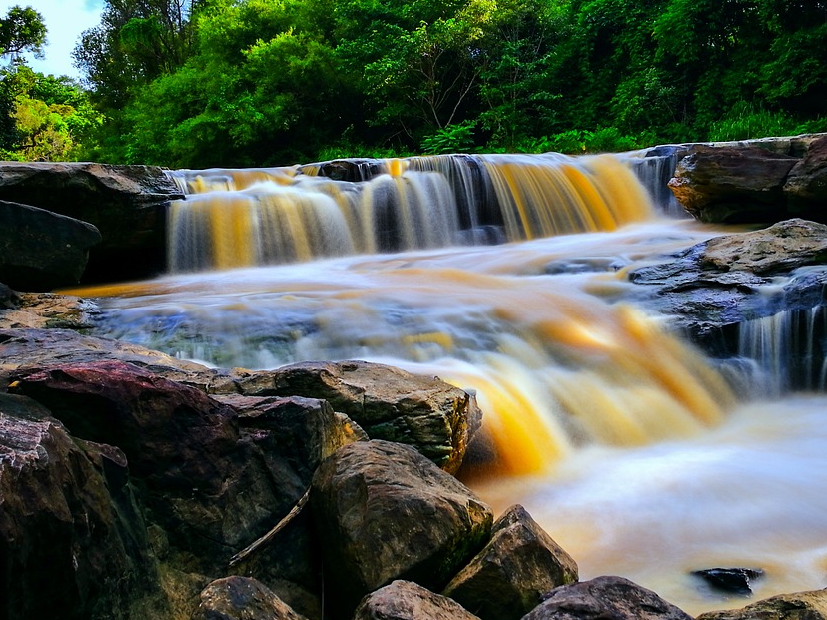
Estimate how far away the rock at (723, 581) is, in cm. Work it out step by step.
Opposite edges: (691, 572), (763, 572)
True size ~ 31.3 cm
Apparent size = 763 - 691 = 72 px
Focal length ~ 700 px
Distance from the camera = focal length * true size / apparent size = 700 * 31.3 / 72 = 304.3 cm
